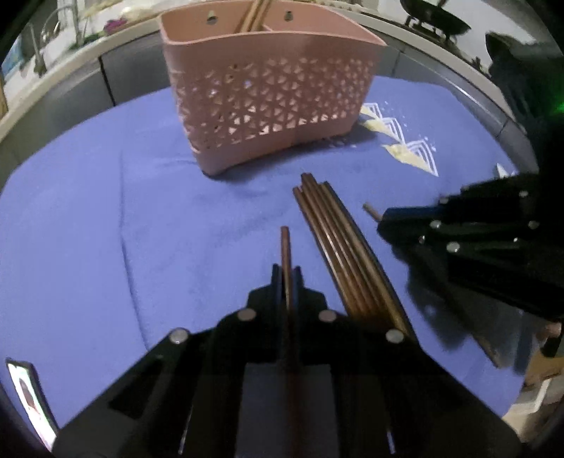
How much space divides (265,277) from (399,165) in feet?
0.557

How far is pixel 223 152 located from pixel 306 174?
66mm

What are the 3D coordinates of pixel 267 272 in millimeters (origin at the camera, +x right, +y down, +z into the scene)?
(-11, 30, 130)

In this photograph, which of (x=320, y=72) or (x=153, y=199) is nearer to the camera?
(x=320, y=72)

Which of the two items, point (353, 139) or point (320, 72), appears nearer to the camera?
point (320, 72)

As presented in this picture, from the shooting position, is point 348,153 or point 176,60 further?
point 348,153

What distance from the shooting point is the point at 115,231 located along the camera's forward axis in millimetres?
128

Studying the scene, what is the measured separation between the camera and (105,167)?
0.512 ft

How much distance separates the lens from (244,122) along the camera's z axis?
132 millimetres

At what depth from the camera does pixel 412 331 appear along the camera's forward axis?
0.115m

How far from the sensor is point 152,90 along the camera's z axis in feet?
1.521

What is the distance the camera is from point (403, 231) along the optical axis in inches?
5.05

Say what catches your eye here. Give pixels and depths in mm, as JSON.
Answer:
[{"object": "pink basket", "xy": [267, 101], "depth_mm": 126}]

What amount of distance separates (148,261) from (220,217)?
0.059 metres

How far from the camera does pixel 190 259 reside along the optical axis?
5.02 inches

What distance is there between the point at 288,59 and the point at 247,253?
0.123 meters

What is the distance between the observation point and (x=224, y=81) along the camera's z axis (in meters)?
0.099

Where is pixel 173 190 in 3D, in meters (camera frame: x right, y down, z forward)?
(-0.085, -0.025, 0.151)
